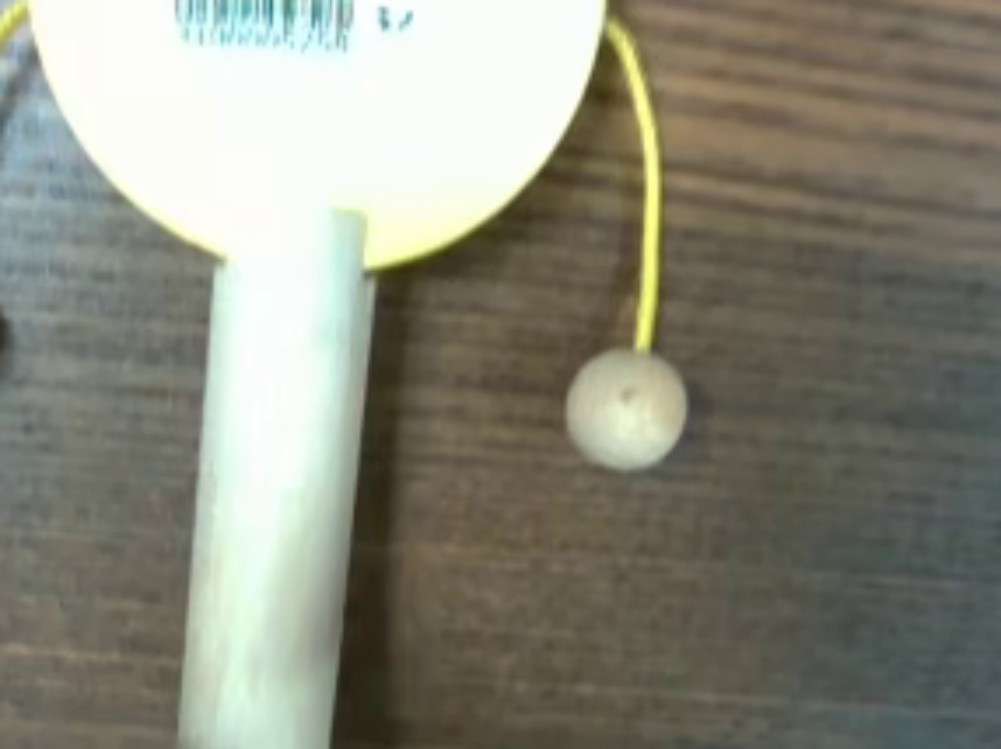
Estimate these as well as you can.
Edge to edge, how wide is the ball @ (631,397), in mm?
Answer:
around 12 mm
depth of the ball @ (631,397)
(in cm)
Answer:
around 11.2 cm
